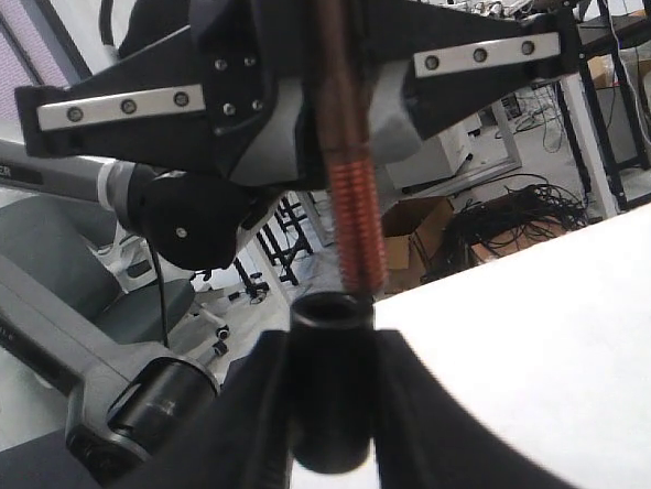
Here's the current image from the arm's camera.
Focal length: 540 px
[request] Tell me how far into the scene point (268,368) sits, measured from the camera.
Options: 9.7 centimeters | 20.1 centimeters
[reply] 9.7 centimeters
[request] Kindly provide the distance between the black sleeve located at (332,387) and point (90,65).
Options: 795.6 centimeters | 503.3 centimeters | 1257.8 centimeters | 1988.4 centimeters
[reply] 503.3 centimeters
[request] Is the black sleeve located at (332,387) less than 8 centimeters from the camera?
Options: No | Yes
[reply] No
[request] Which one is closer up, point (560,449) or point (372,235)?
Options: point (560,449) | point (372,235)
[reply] point (372,235)
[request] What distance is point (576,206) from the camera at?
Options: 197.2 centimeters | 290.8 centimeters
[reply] 197.2 centimeters
